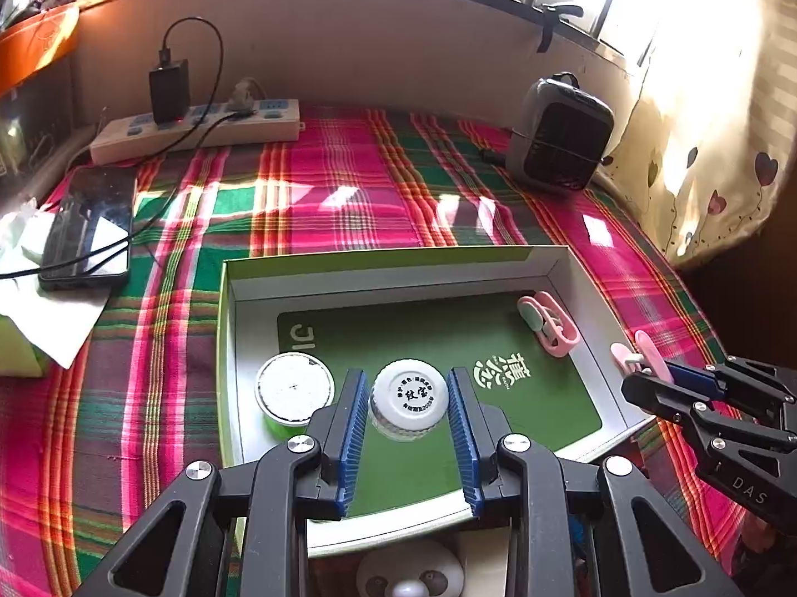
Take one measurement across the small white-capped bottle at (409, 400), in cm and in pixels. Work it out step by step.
Real size ≈ 2.9 cm
Endpoints: (402, 440), (417, 359)
Size in pixels = √((417 − 402)² + (440 − 359)²) = 82 px
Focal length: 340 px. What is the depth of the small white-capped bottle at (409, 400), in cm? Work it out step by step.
Depth = focal length × real size / size in pixels = 340 × 2.9 / 82 = 12.0 cm
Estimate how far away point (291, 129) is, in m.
0.32
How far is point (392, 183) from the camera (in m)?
0.32
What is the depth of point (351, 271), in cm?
20.0
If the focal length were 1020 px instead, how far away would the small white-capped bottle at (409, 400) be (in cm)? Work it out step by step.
Depth = focal length × real size / size in pixels = 1020 × 2.9 / 82 = 36.1 cm
